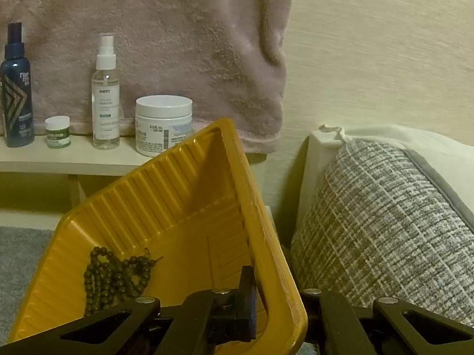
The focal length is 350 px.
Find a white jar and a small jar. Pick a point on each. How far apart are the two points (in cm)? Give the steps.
White jar: pixel (163, 117), depth ≈ 34.0 cm
Small jar: pixel (57, 125), depth ≈ 34.3 cm
Gap across the image ≈ 13.4 cm
Depth gap = 34.3 - 34.0 = 0.3 cm
Distance = √(gap across the image² + depth gap²) = √(13.4² + 0.3²) = 13.4 cm
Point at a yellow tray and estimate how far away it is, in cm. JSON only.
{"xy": [191, 205], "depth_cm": 33.6}
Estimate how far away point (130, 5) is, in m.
0.331
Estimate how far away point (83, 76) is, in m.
0.359
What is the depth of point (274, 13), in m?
0.353
